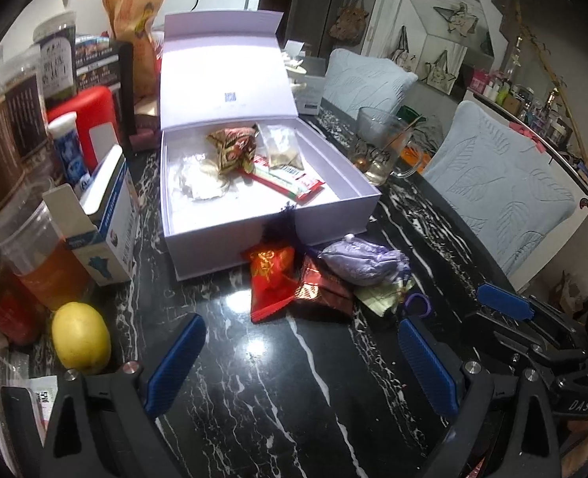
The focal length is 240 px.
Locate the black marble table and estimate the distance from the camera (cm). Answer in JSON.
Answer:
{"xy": [285, 414], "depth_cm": 14.8}

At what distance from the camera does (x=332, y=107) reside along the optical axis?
0.667 metres

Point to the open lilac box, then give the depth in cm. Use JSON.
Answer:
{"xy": [332, 165], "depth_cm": 32.5}

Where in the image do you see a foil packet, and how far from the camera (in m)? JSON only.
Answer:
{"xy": [324, 291], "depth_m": 0.199}

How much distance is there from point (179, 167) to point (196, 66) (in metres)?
0.187

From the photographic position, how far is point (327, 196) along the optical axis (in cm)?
32.8

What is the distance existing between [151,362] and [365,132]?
1.142ft

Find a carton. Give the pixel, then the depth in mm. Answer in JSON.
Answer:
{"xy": [103, 224], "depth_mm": 154}

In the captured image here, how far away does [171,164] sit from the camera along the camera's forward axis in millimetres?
321

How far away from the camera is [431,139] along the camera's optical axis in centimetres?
172.2

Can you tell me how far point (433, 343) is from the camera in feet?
0.262

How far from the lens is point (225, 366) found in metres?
0.167

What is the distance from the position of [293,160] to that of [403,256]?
8.89 inches

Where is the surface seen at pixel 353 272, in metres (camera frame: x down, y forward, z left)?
(0.029, 0.201, -0.051)

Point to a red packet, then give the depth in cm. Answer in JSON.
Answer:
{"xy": [270, 279], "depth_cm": 19.6}

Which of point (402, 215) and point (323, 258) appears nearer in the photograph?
point (323, 258)

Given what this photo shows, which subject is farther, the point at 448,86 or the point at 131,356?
the point at 448,86

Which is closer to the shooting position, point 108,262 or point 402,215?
point 108,262

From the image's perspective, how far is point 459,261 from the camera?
0.956ft

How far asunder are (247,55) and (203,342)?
454 millimetres

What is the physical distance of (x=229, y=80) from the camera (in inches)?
13.04

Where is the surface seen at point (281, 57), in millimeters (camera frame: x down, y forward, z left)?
(-348, 369, 26)

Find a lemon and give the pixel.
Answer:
(82, 343)
